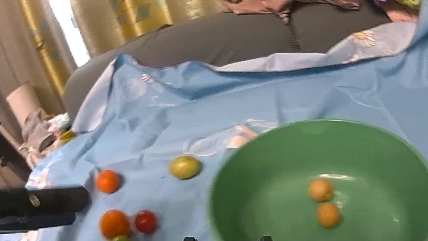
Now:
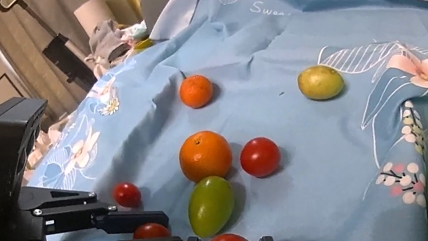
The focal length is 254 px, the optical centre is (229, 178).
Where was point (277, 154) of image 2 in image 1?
[155, 218]
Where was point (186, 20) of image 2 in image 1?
[100, 115]
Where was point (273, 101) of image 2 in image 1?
[157, 184]
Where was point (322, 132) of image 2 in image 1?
[184, 200]
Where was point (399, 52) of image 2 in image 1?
[237, 133]
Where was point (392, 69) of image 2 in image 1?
[228, 149]
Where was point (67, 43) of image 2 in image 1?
[0, 127]
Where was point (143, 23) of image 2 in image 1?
[66, 115]
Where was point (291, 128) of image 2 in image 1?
[167, 201]
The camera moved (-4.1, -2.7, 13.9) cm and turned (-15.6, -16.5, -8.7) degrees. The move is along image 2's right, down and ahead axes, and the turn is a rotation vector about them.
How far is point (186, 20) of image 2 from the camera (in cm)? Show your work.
Match in image 1: (100, 115)
Lens distortion: too large to triangulate
Estimated depth ≈ 56.0 cm
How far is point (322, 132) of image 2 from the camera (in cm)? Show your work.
Match in image 1: (184, 200)
Lens distortion: too large to triangulate
Estimated depth ≈ 21.4 cm
